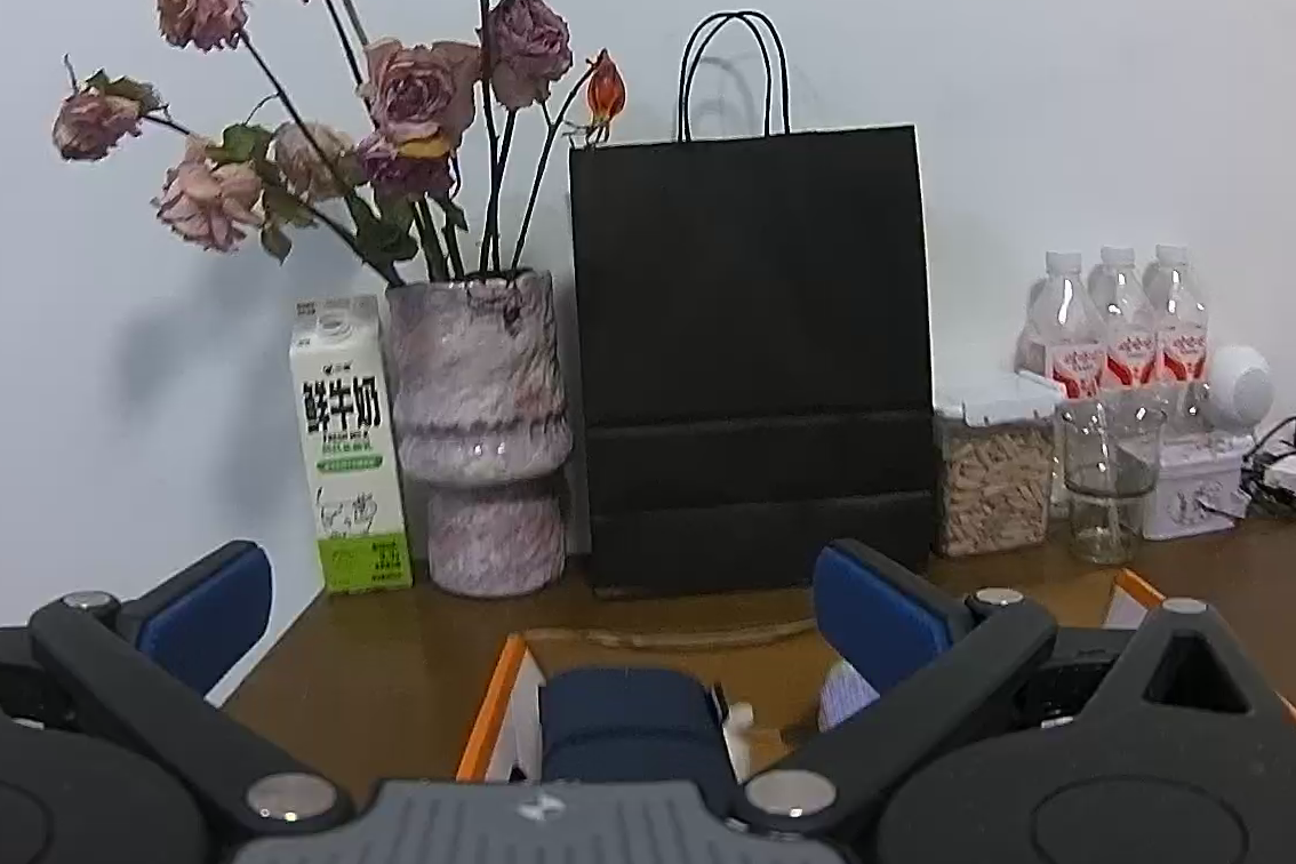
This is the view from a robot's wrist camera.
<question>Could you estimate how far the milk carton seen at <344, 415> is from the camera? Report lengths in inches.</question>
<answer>Approximately 26.0 inches.</answer>
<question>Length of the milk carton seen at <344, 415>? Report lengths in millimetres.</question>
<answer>Approximately 240 millimetres.</answer>
